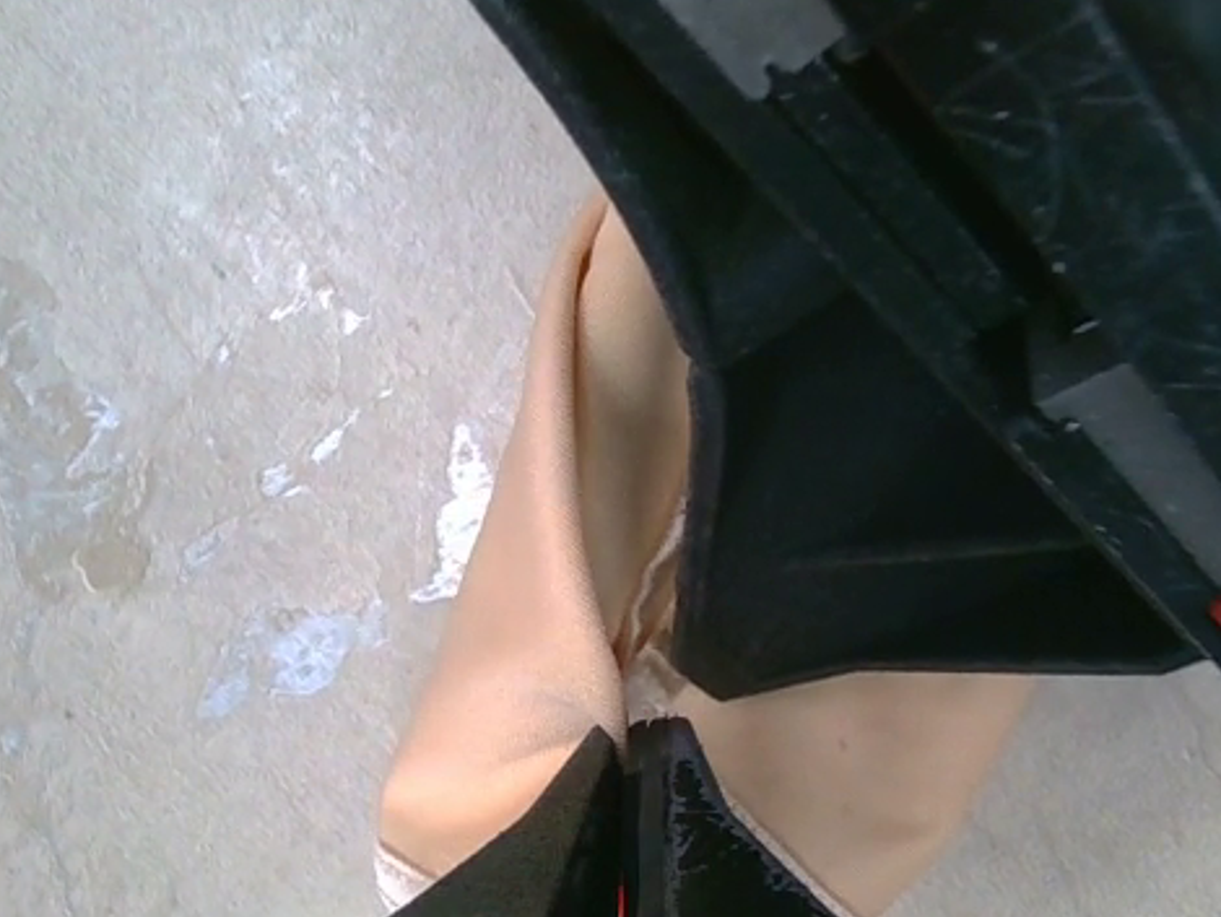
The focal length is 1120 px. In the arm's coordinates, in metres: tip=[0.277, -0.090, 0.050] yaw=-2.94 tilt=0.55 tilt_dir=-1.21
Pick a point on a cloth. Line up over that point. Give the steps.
Cloth: at (850, 757)
Spot straight below the gripper: (668, 668)
Gap right in the image: about 0.030 m
Gap up in the image: about -0.015 m
Image right, in the arm's axes = (cos(yaw), sin(yaw)) = (cos(-2.94), sin(-2.94)) = (-0.980, -0.200)
Image up, in the arm's axes = (-sin(yaw), cos(yaw)) = (0.200, -0.980)
Move = gap right * image right + gap up * image up = 0.030 * (-0.980, -0.200) + (-0.015) * (0.200, -0.980) = (-0.032, 0.009) m
Goal = tip + move = (0.277, -0.090) + (-0.032, 0.009) = (0.245, -0.081) m
Length of the move = sqrt((-0.032)^2 + 0.009^2) = 0.033 m
Lined up to begin with (within 0.02 m)? 0.033 >= 0.02, so no
